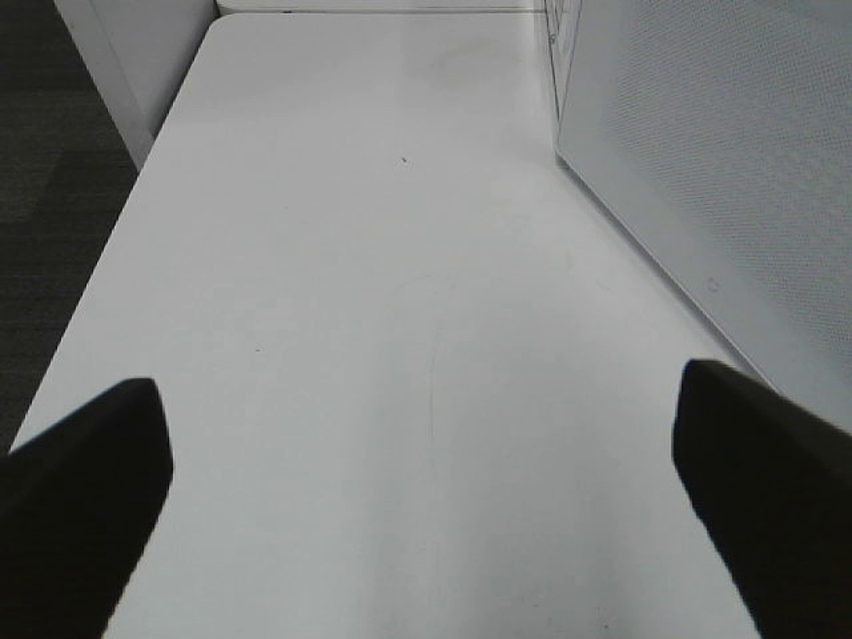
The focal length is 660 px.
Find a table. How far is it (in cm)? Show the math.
Pixel: (334, 266)
Opposite edges: (69, 326), (700, 326)
Apparent span = 700 - 69 = 631 px
True span: about 42.3 cm
Depth = focal length * true span / apparent span = 660 * 42.3 / 631 = 44.2 cm
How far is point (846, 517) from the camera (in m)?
0.08
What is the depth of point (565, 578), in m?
0.34
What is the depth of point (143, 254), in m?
0.49
